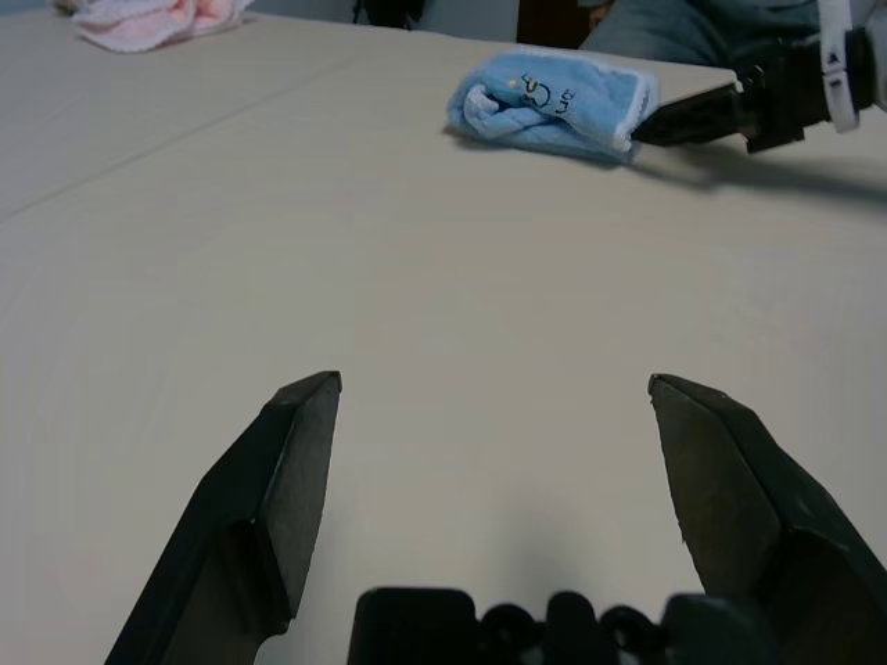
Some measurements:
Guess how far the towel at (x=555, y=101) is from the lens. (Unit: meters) 0.418 meters from the camera.
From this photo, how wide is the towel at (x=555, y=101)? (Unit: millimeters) Something like 81 millimeters.
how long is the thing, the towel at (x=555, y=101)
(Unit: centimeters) It measures roughly 14.6 centimeters.
